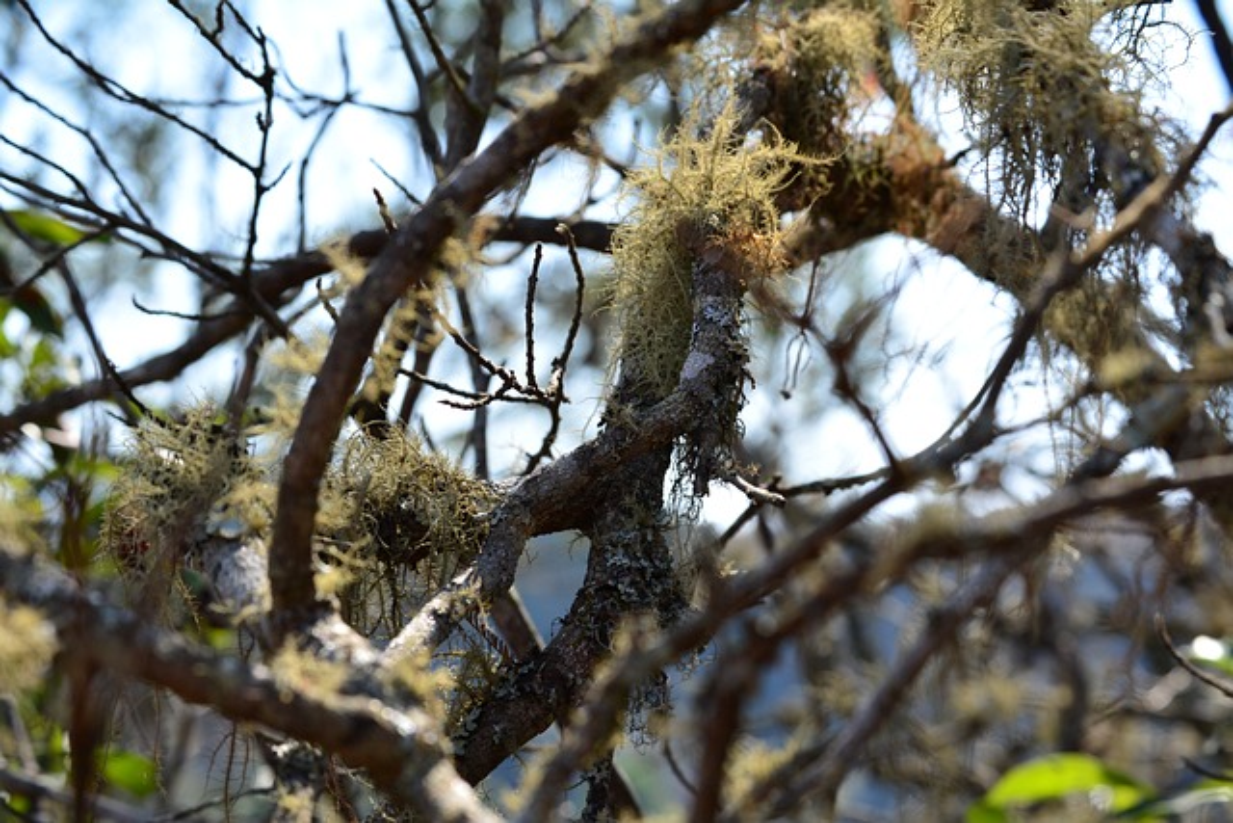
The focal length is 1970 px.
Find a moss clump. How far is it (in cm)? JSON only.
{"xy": [677, 212], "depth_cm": 80.1}
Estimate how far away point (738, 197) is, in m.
0.792
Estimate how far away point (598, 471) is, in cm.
75.1
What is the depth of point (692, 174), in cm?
79.3
